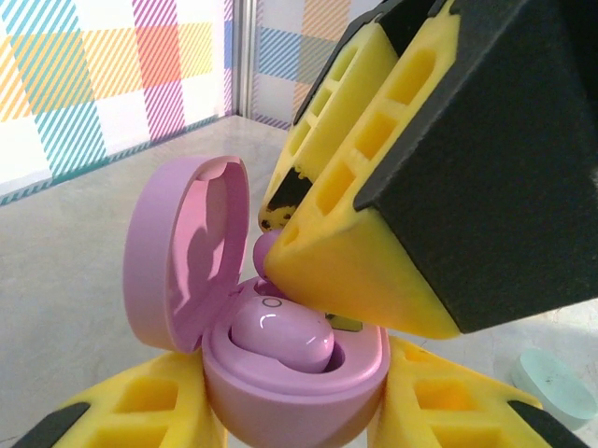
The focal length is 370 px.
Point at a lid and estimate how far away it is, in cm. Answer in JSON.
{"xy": [190, 221], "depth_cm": 8.6}
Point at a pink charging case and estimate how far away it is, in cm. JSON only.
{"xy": [185, 294], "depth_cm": 8.2}
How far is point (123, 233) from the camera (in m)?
0.404
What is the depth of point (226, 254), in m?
0.105
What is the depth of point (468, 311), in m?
0.065
